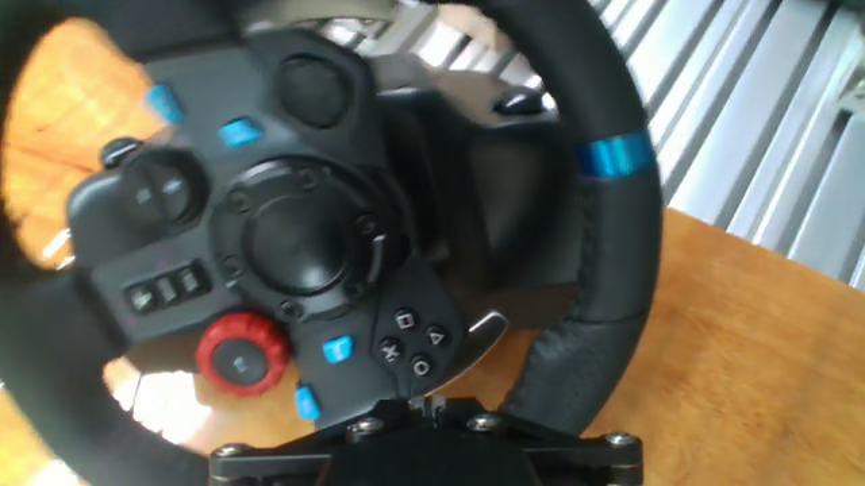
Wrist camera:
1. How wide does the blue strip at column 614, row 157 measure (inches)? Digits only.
0.6
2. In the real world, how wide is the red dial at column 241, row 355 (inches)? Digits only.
1.4
